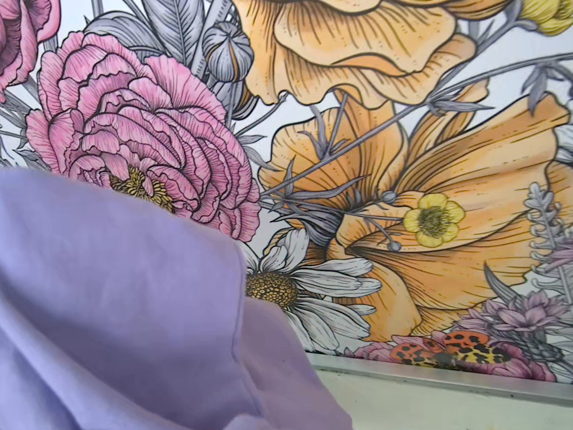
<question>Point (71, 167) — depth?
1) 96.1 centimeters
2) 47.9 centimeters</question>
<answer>2)</answer>
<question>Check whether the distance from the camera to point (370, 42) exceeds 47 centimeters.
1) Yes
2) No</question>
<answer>2)</answer>
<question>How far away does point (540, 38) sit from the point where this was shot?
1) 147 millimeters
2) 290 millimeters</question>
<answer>2)</answer>
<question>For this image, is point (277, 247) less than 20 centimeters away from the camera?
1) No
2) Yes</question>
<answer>1)</answer>
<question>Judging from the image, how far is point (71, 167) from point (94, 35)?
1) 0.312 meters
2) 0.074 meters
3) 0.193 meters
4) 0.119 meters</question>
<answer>3)</answer>
